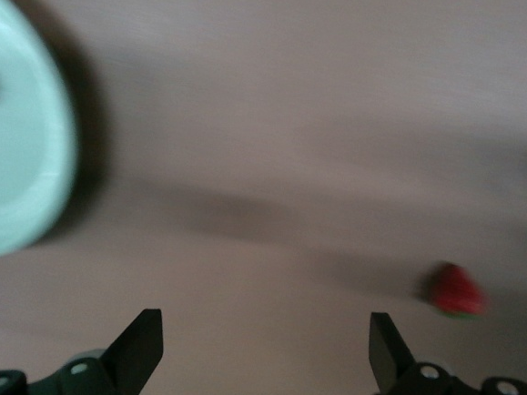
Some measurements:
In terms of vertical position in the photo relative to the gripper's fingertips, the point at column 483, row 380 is further down.
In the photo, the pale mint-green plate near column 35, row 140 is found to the left of the gripper.
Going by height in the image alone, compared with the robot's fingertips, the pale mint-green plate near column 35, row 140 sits higher.
